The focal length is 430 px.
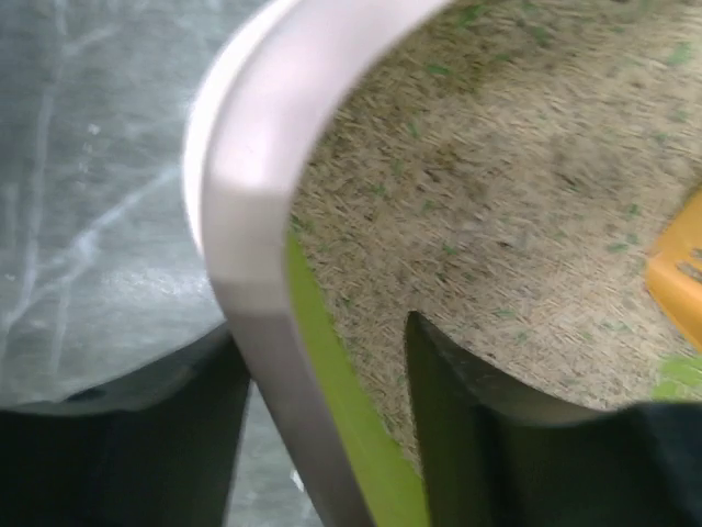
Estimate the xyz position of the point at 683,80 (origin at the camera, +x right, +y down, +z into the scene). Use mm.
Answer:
(156, -86, 198)

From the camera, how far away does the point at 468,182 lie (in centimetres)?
20.6

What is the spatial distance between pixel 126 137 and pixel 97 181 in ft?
0.092

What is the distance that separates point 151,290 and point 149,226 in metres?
0.036

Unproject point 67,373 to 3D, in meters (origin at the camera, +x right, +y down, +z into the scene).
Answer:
(-0.164, 0.062, 0.247)

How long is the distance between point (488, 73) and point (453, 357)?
5.83 inches

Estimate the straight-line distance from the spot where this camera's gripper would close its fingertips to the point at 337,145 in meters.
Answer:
0.084

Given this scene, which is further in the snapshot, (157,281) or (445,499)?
(157,281)

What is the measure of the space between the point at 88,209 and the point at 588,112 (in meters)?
0.254

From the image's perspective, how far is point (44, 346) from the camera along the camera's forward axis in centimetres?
24.2

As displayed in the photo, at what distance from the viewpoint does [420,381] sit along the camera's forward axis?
0.118 metres

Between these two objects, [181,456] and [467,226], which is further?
[467,226]

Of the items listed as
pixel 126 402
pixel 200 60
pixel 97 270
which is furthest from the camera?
pixel 97 270

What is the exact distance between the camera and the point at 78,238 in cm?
22.7

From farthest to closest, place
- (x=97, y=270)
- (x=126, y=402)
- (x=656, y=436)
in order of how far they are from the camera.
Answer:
(x=97, y=270)
(x=126, y=402)
(x=656, y=436)

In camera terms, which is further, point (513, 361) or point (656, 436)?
point (513, 361)

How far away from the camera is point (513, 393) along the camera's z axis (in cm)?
7.8

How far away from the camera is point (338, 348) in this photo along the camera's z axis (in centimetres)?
22.6

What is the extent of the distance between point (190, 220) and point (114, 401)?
0.168 m

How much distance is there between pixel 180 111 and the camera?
211mm

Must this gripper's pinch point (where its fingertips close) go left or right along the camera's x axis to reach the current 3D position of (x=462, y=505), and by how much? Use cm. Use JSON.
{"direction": "right", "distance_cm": 2.6}

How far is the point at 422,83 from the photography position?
18.9cm

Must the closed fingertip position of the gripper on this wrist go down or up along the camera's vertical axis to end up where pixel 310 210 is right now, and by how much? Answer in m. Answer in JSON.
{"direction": "up", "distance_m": 0.044}

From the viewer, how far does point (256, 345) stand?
0.102m

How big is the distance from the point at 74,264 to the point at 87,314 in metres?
0.029

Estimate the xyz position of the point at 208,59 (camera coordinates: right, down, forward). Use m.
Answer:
(-0.068, -0.100, 0.206)

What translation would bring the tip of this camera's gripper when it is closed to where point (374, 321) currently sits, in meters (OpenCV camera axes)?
(0.019, 0.011, 0.073)
